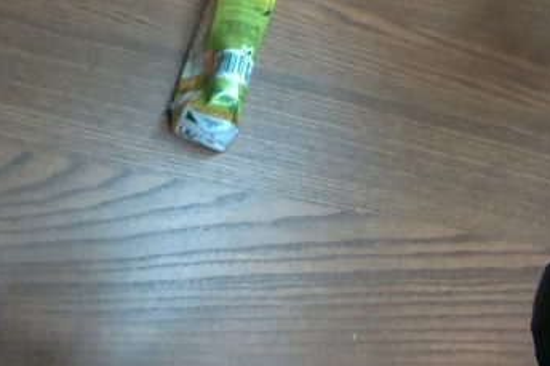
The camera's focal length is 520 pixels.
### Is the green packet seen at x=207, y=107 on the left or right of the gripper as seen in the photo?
left

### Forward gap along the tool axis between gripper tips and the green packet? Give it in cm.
20.7 centimeters

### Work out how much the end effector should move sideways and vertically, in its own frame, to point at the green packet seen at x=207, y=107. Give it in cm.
2.7 centimeters to the left, then 6.4 centimeters down

